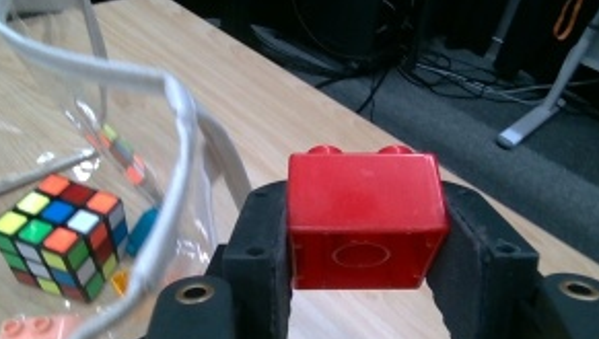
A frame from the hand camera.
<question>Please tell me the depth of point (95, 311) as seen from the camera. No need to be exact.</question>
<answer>Estimated at 31 cm.</answer>
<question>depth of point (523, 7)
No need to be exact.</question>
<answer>I'd estimate 184 cm.</answer>
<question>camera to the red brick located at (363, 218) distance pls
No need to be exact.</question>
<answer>9 cm or so.</answer>
